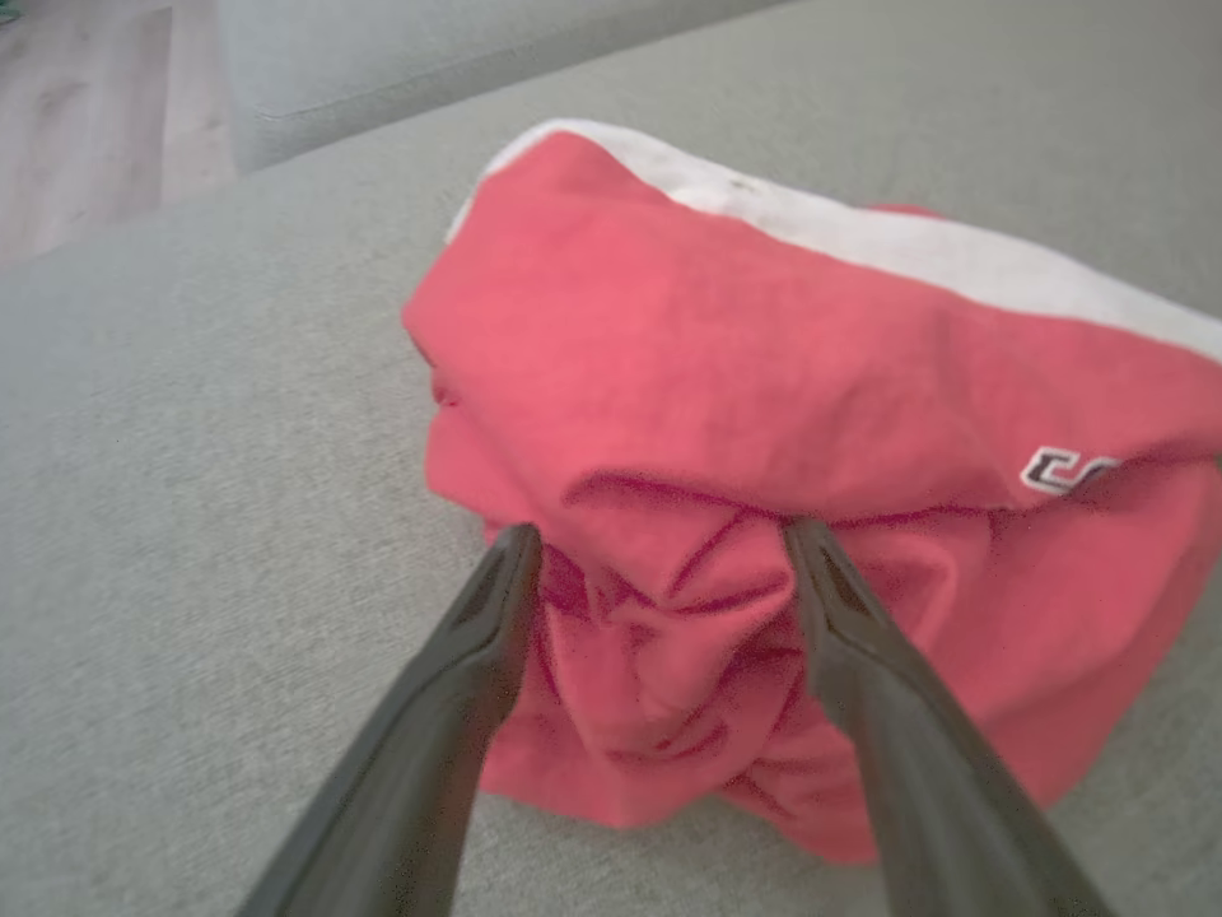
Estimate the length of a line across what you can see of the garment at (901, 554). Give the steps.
Physical span ≈ 16.9 cm
Edge pixels: (429, 427), (1180, 629)
Apparent span = sqrt((1180 - 429)^2 + (629 - 427)^2) = 778 px
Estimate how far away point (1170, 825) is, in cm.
13.5
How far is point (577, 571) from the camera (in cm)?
11.4
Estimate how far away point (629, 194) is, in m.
0.147
